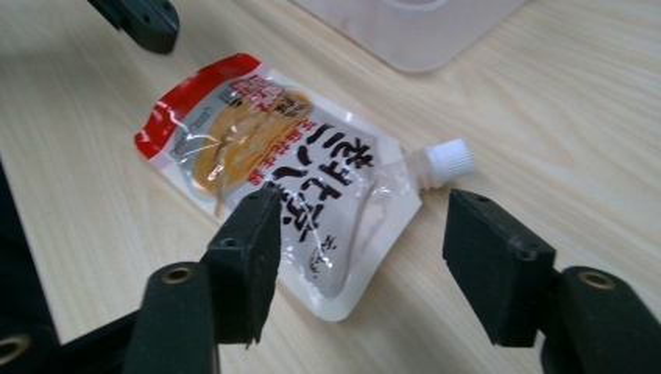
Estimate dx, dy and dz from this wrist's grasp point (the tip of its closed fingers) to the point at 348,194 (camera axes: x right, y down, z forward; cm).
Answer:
(-0.1, -0.3, 3.7)

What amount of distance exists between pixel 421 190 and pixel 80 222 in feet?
0.623

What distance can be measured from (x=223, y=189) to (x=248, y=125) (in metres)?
0.037

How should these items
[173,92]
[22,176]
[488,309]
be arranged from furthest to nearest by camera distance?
[22,176] > [173,92] > [488,309]

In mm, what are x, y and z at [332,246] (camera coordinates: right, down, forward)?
(1, 25, 144)

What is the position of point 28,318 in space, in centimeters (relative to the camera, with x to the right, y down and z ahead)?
(-20.3, 8.9, 22.7)

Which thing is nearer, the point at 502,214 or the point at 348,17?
the point at 502,214

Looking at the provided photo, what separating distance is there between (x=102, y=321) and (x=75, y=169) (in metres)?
0.105

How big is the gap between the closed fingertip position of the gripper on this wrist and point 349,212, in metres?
0.035

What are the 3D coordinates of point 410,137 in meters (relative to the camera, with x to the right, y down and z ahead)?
(0.044, -0.027, 0.185)

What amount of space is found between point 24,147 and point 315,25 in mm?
217

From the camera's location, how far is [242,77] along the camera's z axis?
0.206m

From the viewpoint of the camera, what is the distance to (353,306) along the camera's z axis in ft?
0.450

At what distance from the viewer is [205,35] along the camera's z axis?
0.847ft

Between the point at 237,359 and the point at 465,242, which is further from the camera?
the point at 237,359

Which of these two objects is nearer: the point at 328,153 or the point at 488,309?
the point at 488,309

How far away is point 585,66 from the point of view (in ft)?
0.626

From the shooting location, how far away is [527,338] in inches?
2.87

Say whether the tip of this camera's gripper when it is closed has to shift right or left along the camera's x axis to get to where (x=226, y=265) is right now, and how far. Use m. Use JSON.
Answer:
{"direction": "left", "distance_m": 0.029}

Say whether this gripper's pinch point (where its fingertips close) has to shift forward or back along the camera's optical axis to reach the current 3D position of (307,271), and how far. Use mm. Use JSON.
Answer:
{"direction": "forward", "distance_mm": 31}

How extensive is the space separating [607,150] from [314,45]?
0.590 ft

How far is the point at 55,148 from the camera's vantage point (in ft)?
0.734

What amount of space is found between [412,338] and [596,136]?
0.137m

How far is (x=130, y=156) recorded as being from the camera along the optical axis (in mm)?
210

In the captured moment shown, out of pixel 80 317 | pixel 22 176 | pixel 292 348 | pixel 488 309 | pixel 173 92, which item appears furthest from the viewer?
pixel 22 176

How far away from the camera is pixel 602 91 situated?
0.595 ft

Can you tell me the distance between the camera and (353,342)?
0.459 ft
